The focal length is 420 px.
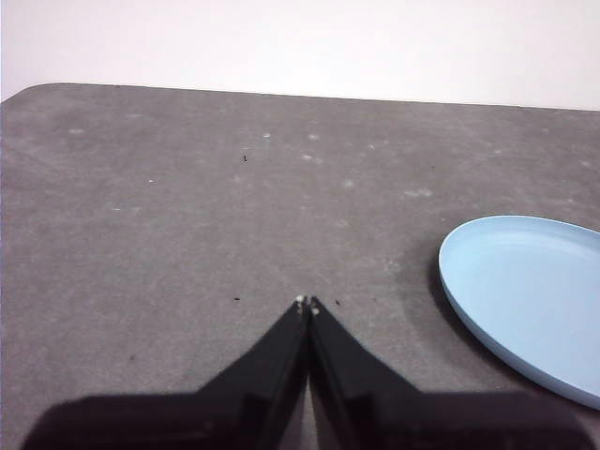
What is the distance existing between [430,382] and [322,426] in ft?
0.585

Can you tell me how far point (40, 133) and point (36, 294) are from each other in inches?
12.38

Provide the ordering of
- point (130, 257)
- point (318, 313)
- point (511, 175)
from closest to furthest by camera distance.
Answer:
point (318, 313) → point (130, 257) → point (511, 175)

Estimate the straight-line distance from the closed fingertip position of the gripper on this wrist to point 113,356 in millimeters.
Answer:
174

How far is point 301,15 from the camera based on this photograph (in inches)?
27.13

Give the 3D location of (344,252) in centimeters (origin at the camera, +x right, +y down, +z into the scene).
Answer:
(3.2, 2.3, 36.4)

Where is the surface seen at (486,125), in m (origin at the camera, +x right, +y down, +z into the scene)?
(0.292, -0.165, 0.699)

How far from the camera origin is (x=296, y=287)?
1.049 ft

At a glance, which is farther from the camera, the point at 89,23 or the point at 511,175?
the point at 89,23

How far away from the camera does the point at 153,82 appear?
0.722 metres

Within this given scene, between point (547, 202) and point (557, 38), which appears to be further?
point (557, 38)

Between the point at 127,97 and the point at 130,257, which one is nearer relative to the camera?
the point at 130,257

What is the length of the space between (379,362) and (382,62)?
2.397 ft

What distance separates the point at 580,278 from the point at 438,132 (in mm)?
353

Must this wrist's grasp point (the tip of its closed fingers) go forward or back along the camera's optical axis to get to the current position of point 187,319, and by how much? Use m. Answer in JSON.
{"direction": "forward", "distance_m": 0.151}

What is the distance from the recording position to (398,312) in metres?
0.307

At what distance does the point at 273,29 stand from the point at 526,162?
438mm

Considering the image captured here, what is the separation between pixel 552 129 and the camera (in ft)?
2.328

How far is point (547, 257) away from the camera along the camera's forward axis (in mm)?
375

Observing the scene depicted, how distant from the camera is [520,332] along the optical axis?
11.66 inches

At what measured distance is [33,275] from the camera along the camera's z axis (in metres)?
0.307

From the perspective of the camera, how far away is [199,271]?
32.6cm

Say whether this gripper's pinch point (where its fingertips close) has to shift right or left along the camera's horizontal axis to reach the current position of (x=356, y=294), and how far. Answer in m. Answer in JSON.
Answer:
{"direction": "right", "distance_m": 0.037}

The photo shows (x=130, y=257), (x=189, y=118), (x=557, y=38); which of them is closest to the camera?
(x=130, y=257)

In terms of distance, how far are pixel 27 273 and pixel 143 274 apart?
0.081m

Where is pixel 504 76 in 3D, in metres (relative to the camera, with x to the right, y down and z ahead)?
(0.357, -0.270, 0.775)

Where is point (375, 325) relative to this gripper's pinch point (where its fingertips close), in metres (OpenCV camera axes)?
(0.047, 0.042, 0.161)
